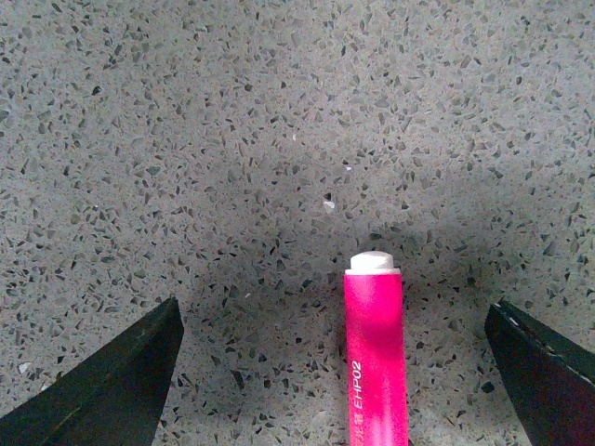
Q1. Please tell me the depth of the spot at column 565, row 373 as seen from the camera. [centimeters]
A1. 7 centimeters

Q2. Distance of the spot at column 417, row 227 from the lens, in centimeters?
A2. 11 centimeters

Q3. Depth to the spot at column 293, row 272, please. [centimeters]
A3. 11 centimeters

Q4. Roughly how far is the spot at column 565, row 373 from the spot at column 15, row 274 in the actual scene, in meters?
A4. 0.14 meters

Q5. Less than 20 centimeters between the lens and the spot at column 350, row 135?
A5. yes

